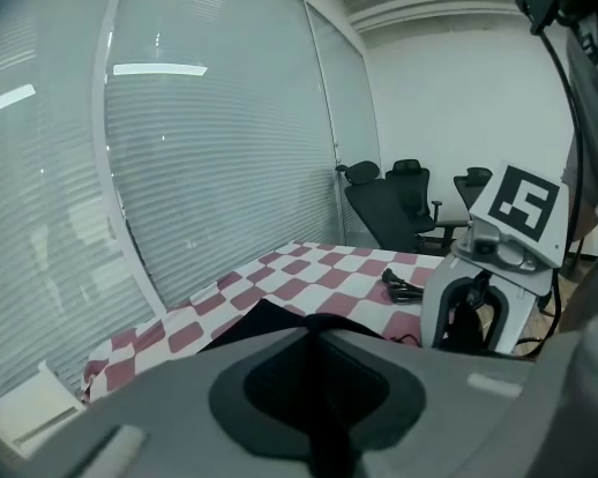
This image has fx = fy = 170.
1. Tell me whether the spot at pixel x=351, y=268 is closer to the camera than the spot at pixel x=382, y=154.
yes
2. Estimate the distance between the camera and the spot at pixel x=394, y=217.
Around 95.8 cm.
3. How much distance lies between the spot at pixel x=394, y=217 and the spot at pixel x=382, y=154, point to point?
112.2 cm or so.
